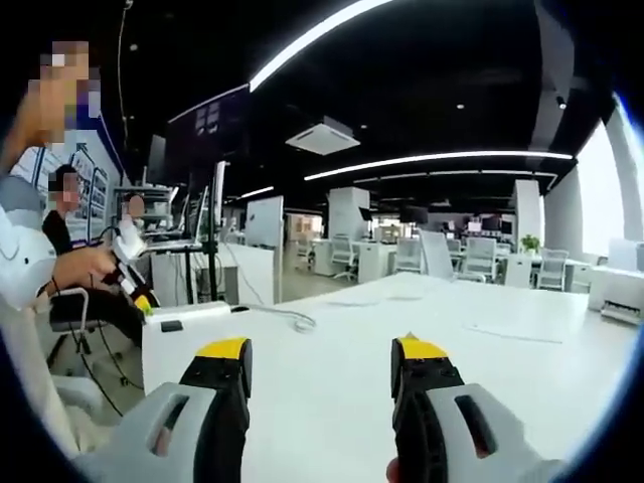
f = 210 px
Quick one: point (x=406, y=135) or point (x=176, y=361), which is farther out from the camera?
point (x=406, y=135)
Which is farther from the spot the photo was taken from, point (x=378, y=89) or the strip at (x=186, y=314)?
point (x=378, y=89)
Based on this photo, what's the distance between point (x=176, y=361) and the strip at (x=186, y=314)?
about 19 cm
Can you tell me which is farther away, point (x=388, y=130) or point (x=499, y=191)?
point (x=499, y=191)
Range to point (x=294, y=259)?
about 500 cm
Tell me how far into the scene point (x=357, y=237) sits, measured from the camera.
about 465 cm
